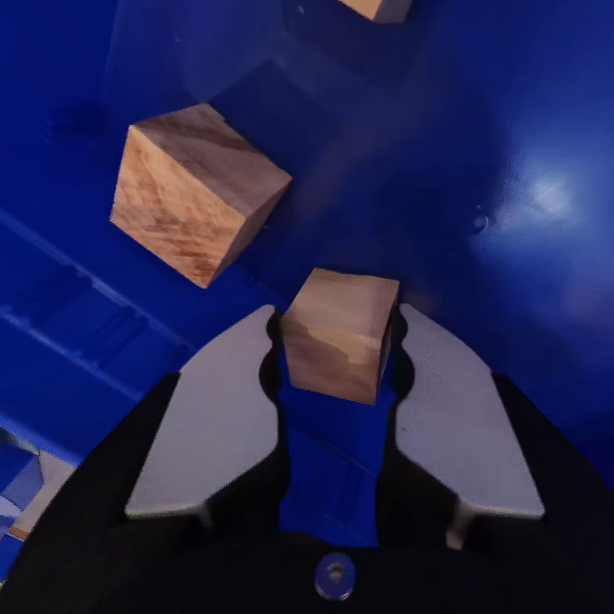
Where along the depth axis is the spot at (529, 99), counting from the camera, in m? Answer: Estimated at 0.098 m.
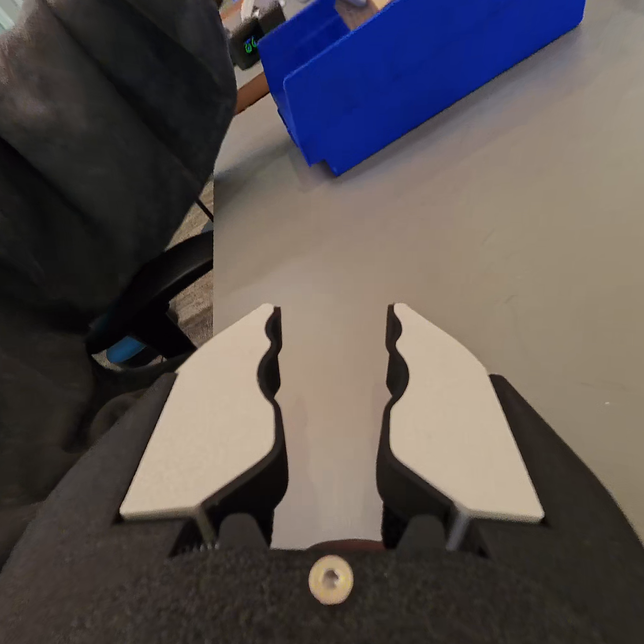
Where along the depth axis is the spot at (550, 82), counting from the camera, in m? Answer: Estimated at 0.302 m.
